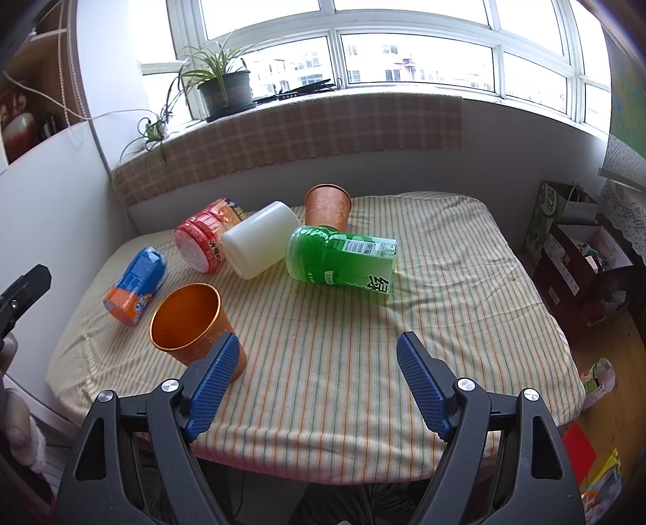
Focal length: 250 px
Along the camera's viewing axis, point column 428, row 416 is 0.07 m out.
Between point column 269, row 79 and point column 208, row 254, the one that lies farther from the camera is point column 269, row 79.
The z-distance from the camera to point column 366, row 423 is 0.17 m.
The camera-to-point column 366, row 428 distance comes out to 0.17 m.
